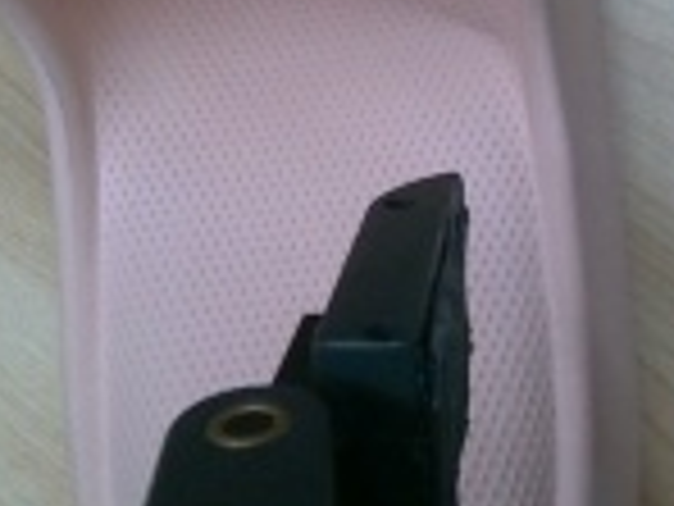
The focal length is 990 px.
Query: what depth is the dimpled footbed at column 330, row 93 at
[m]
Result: Depth: 0.160 metres.
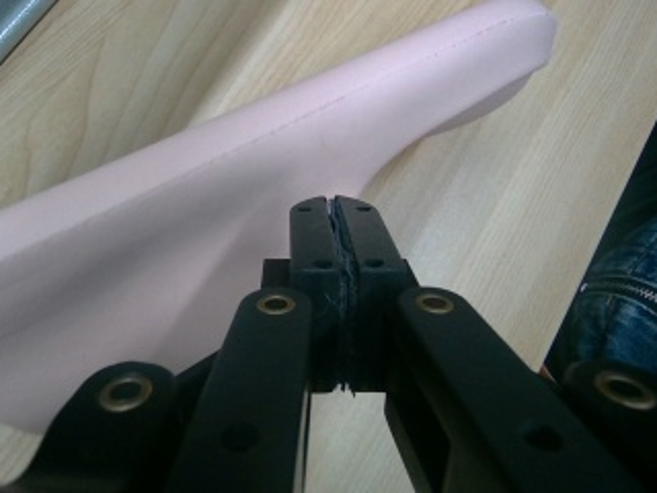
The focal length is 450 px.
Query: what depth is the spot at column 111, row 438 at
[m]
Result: Depth: 0.052 metres.
